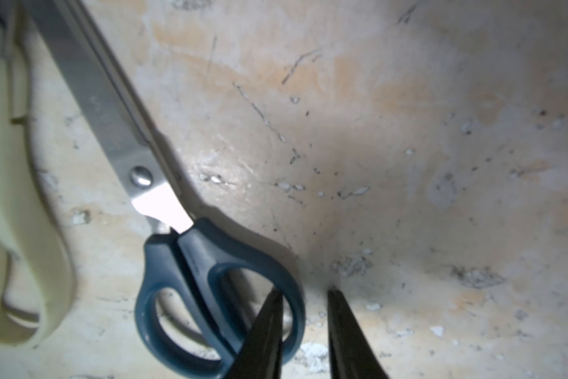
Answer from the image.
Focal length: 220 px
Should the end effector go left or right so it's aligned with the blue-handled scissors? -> Left, no doubt.
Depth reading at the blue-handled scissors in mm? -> It's about 76 millimetres away.
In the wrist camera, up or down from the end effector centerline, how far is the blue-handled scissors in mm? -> Offset is 31 millimetres up.
